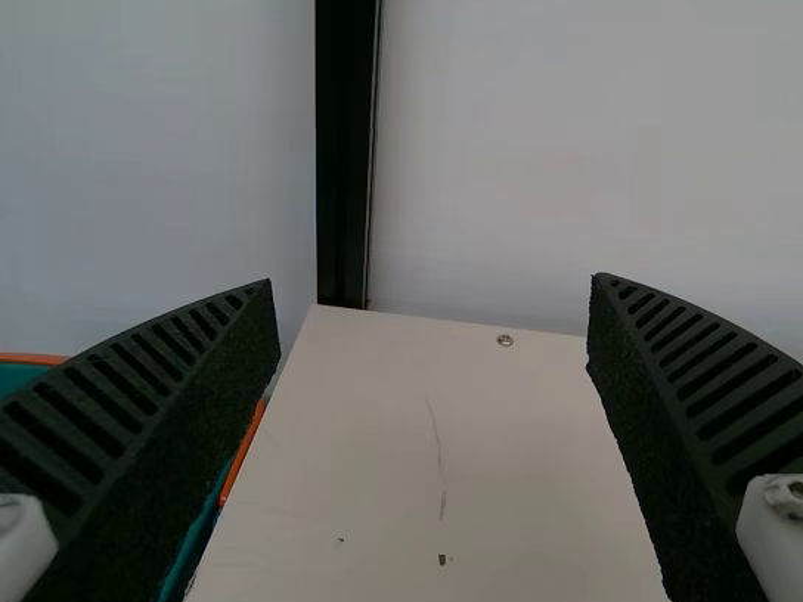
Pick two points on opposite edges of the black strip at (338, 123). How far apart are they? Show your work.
Physical size: about 4.1 cm
Endpoints: (316, 123), (372, 123)
Apparent size = 372 - 316 = 56 px
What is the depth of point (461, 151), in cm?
47.5
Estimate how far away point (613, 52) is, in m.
0.434
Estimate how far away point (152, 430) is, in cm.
8.3
